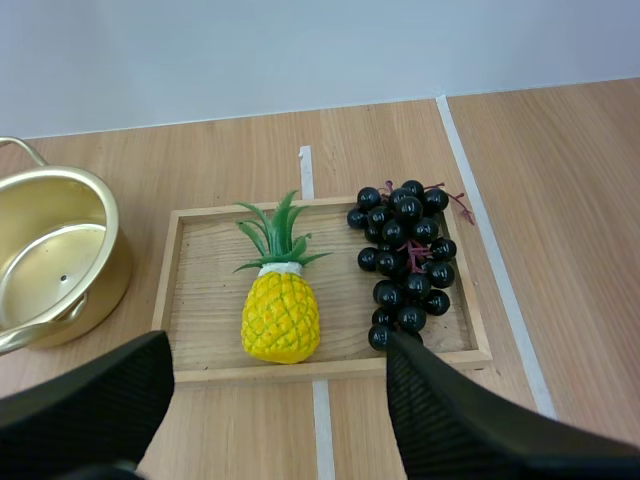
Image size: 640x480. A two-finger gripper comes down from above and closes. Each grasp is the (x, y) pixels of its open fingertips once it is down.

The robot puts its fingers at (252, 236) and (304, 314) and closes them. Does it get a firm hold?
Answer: No

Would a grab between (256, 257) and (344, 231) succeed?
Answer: No

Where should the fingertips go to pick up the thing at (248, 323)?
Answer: [[234, 317], [330, 301]]

